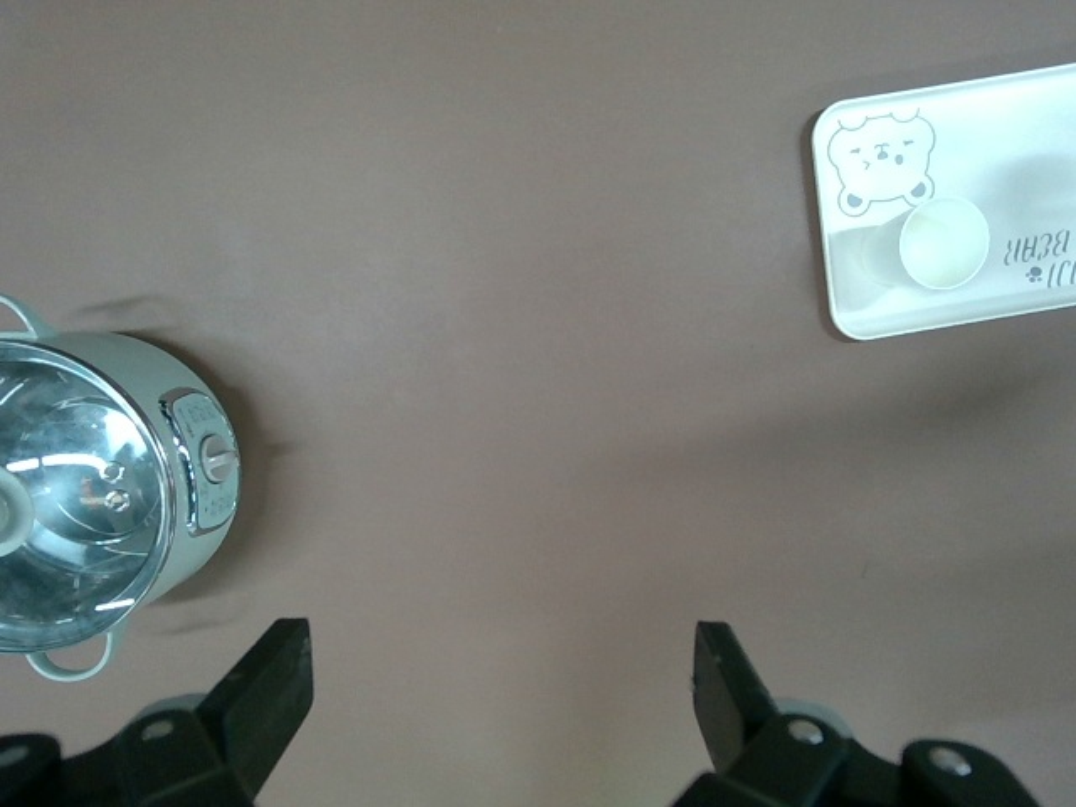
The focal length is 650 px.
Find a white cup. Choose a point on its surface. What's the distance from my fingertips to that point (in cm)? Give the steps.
Where the fingertips would meet: at (502, 657), depth ≈ 16.4 cm
White cup: at (935, 244), depth ≈ 53.6 cm
Ahead = object depth - fingertip depth = 53.6 - 16.4 = 37.2 cm
Right of the fingertips ≈ 33.6 cm
Down from the fingertips ≈ -20.0 cm
Distance = √(ahead² + right² + down²) = √(37.2² + 33.6² + (-20.0)²) = 54.0 cm
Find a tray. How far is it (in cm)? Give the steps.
Position in the image: (987, 142)
Opposite edges: (936, 86), (973, 320)
Size in the image = √((973 - 936)² + (320 - 86)²) = 237 px
True size ≈ 22.2 cm
Depth = focal length × true size / size in the image = 650 × 22.2 / 237 = 60.9 cm
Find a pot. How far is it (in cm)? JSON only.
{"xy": [118, 441], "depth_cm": 55.0}
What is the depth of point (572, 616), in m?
0.655
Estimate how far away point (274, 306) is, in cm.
60.9
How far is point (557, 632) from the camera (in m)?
0.656
